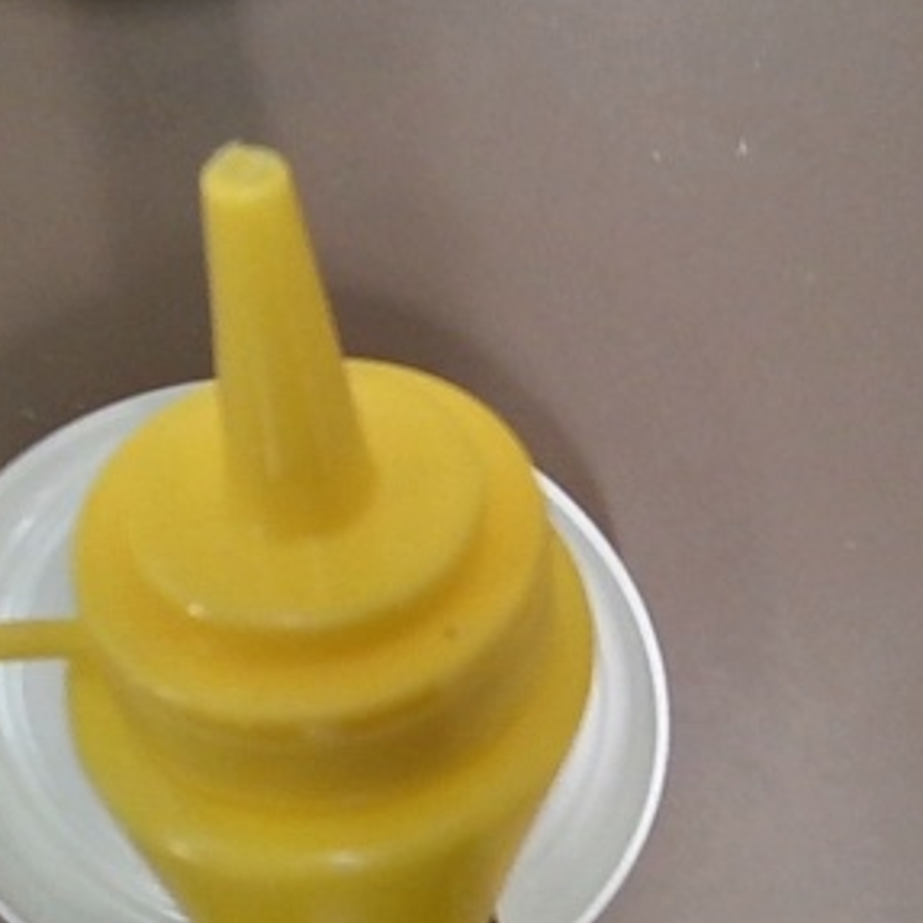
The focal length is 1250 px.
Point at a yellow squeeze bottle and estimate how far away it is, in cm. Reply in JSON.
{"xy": [329, 683], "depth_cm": 9.1}
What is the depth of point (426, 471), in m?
0.096
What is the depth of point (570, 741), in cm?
10.4
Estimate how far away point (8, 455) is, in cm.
31.5
